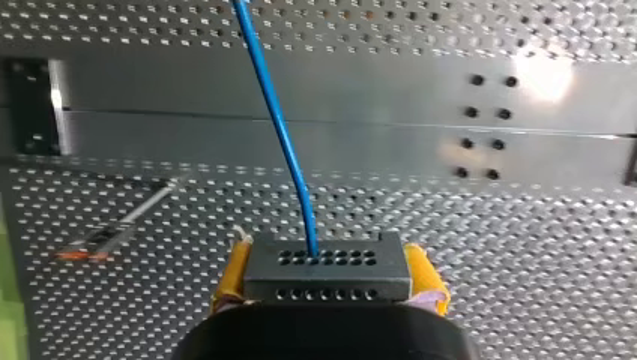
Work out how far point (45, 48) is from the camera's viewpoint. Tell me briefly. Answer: The camera is 448 mm from point (45, 48).
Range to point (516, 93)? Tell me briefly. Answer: Somewhere near 426 mm.
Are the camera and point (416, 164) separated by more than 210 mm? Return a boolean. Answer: True
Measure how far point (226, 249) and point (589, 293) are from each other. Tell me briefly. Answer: Around 397 mm, point to point.
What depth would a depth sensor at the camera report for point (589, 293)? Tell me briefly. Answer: Roughly 487 mm from the viewpoint.
